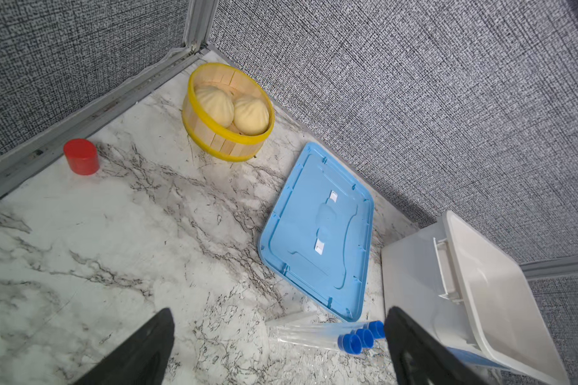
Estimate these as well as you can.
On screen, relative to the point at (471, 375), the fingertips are higher.
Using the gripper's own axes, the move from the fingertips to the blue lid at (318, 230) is 0.086m right, 0.172m down and 0.311m forward.
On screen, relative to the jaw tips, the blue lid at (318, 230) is higher.
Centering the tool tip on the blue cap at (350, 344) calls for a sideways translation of 0.067m right.
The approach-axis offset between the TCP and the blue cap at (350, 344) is 0.060m.
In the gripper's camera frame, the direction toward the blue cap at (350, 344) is down.
